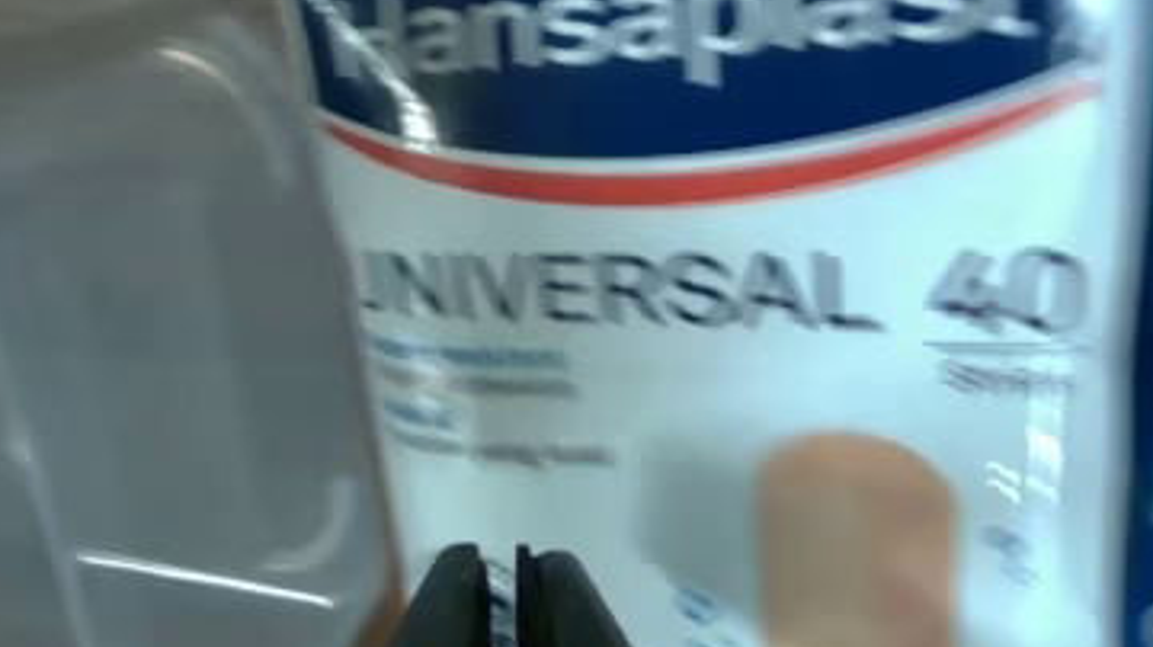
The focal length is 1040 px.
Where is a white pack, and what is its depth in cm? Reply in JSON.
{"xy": [735, 88], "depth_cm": 8.9}
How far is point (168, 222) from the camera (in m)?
0.174
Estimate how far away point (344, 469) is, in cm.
17.7
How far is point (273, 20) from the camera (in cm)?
15.2
